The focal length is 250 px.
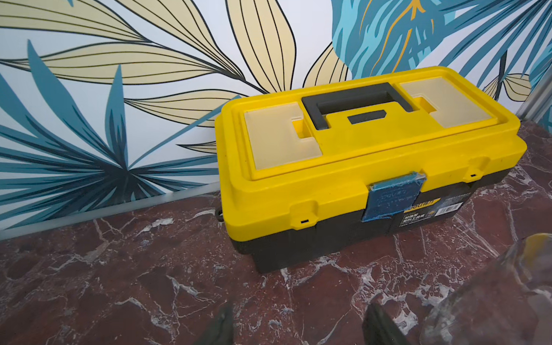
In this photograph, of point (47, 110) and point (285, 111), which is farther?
point (47, 110)

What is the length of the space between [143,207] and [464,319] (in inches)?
18.69

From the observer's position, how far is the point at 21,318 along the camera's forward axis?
35.3 cm

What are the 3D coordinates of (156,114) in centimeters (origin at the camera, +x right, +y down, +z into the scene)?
(-17.4, -8.1, 38.6)

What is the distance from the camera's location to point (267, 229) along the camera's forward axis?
0.24m

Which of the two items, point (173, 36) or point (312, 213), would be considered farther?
point (173, 36)

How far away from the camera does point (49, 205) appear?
45.6cm

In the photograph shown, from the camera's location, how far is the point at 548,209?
38.2cm

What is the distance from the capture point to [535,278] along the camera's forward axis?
0.493ft

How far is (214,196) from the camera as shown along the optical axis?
45.6 cm

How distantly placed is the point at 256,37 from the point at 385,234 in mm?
327

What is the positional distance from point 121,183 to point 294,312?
352 millimetres

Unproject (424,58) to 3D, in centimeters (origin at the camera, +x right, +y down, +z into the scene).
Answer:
(26.7, -19.1, 41.8)

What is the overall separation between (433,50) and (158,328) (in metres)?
0.58

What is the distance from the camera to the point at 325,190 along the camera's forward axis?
24.2 centimetres

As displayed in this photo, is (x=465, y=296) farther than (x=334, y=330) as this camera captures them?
No

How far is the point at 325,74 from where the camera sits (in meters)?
0.40

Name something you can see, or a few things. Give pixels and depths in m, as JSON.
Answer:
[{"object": "bottle", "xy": [544, 289], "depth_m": 0.145}]
